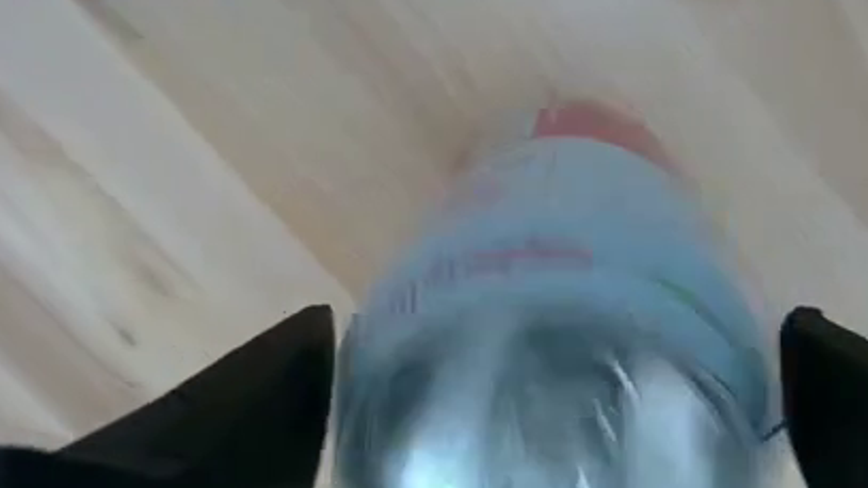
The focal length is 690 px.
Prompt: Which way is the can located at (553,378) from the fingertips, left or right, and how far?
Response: Left by 0.1 inches.

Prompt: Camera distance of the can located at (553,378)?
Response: 3.8 inches.

